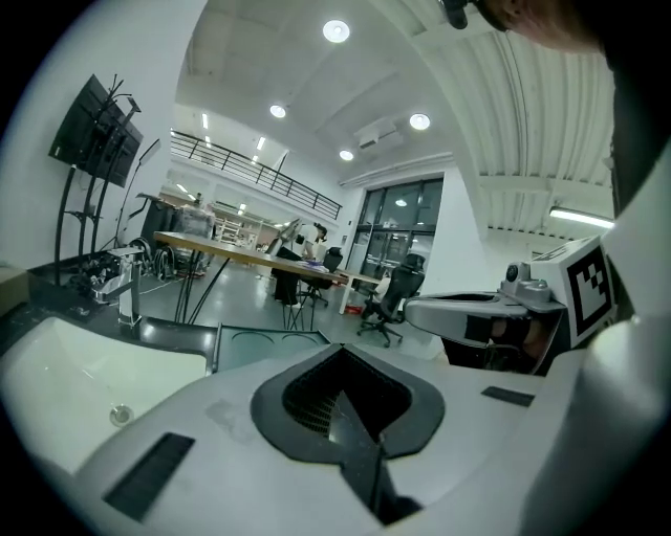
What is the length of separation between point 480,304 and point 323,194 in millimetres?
7312

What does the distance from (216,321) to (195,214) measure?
64.04 inches

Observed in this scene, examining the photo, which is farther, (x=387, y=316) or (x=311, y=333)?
(x=387, y=316)

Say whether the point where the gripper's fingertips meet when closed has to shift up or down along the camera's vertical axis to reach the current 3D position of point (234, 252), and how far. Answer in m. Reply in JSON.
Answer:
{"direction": "up", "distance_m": 0.110}

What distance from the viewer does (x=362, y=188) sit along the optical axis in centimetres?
639.3

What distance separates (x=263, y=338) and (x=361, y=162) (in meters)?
7.229

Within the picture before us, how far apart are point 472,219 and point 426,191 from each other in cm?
208.7

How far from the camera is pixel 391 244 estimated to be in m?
5.330

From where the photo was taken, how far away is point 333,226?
6.890 m

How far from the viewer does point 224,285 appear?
2.347 m

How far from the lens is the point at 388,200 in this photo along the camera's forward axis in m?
5.800

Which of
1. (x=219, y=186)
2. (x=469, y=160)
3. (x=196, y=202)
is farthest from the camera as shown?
(x=219, y=186)

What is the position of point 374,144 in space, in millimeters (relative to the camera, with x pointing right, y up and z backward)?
(1267, 4104, -4491)

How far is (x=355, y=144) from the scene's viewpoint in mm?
4979

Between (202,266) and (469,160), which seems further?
(202,266)

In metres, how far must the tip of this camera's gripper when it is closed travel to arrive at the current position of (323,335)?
0.303

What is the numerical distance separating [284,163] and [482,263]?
7311mm

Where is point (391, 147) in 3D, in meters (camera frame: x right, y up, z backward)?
(1.783, 3.925, -4.316)

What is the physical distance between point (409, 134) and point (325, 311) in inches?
213.96

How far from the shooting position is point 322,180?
6484mm

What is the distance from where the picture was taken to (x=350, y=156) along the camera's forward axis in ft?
17.235

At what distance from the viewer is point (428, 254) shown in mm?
4259

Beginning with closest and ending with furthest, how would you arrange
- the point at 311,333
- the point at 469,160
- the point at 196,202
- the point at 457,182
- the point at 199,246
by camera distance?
the point at 311,333 < the point at 199,246 < the point at 469,160 < the point at 196,202 < the point at 457,182

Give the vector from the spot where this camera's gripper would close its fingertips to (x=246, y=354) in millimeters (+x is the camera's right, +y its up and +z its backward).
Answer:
(-165, -100, -122)

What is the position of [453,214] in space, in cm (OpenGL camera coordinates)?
(299.2, 134.7, -343.0)

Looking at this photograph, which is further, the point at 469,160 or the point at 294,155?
the point at 294,155

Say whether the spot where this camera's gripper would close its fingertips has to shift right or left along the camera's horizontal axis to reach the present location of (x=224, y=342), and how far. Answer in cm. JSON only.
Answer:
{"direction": "left", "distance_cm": 21.0}
